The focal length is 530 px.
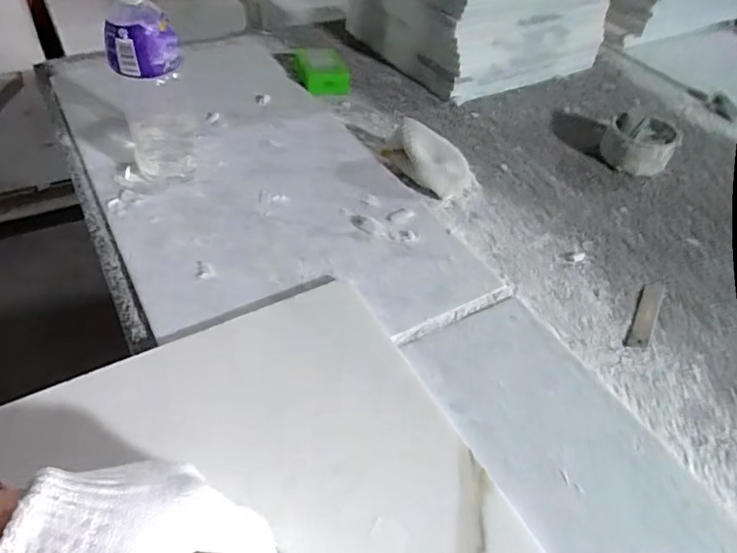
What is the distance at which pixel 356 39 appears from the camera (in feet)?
2.882

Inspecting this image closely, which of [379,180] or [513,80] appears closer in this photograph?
[379,180]

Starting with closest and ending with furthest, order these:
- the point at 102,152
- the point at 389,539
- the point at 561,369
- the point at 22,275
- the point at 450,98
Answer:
the point at 389,539 → the point at 561,369 → the point at 102,152 → the point at 450,98 → the point at 22,275

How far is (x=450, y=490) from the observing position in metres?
0.353

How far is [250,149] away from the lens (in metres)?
0.633

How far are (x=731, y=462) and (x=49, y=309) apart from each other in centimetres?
175.0

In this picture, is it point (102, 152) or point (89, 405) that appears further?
point (102, 152)

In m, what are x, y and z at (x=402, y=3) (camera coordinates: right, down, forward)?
(0.049, -0.393, 0.761)

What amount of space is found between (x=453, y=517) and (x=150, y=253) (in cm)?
35.5

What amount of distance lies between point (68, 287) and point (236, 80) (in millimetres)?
1175

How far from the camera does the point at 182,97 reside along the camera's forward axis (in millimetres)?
704

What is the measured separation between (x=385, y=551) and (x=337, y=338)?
166 millimetres

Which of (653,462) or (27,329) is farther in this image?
(27,329)

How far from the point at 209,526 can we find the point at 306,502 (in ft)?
0.290

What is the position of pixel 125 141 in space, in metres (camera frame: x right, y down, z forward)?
(-0.289, -0.161, 0.630)

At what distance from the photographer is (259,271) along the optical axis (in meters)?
0.491

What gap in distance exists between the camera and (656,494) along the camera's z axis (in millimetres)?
369

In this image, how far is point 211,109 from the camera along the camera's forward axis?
2.256 ft

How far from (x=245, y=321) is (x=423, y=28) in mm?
523

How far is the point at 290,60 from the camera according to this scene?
81.7 cm

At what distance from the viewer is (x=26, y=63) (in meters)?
1.457

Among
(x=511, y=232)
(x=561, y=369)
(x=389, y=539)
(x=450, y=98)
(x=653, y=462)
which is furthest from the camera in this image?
(x=450, y=98)

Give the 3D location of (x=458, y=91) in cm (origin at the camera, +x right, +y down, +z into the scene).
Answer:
(12.2, -25.1, 71.8)
